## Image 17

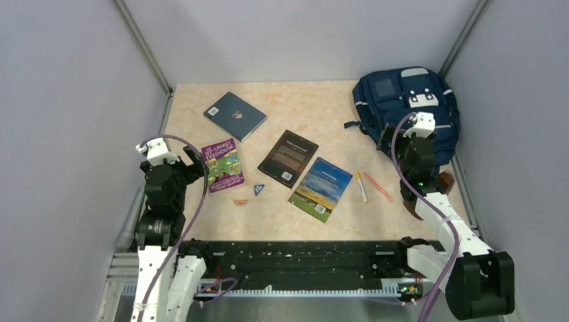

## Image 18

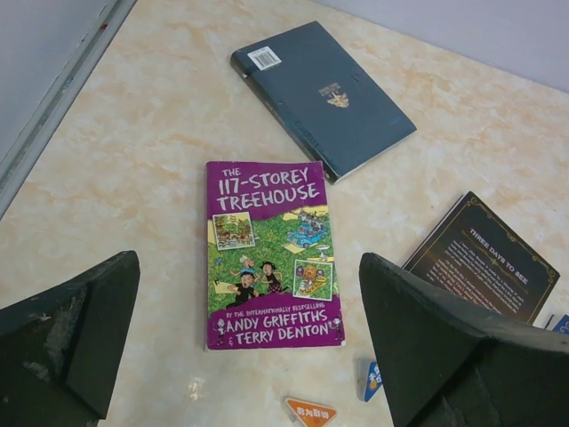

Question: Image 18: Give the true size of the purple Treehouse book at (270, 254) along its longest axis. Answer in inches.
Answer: 7.6

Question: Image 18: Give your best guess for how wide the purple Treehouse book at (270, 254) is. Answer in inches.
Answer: 5.0

